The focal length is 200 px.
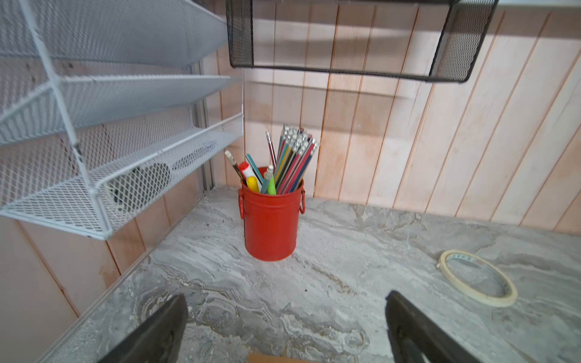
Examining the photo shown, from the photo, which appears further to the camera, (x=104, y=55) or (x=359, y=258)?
(x=359, y=258)

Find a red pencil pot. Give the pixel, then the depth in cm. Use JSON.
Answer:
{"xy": [270, 220], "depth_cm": 28.7}

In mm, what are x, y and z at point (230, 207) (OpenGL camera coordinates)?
(-116, -43, -434)

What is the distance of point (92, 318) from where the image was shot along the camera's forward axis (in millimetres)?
234

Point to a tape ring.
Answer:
(477, 278)

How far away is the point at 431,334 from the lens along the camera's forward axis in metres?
0.067

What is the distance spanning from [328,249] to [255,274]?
0.419 ft

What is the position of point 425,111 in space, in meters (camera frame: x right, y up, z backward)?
(0.283, 0.140, -0.410)

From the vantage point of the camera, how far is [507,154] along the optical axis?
0.426 metres

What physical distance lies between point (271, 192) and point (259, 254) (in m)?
0.103

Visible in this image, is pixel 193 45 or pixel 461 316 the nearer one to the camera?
pixel 461 316

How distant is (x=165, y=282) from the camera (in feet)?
0.915

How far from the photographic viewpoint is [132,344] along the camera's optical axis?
66 mm

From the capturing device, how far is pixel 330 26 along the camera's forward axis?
1.187 feet

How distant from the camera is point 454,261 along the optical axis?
13.28 inches

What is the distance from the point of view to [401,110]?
41.3 centimetres

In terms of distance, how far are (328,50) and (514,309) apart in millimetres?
463

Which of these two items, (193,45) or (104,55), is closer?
(104,55)

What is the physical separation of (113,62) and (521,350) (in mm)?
591

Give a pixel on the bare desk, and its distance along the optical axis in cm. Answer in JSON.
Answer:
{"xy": [346, 245], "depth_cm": 35.7}
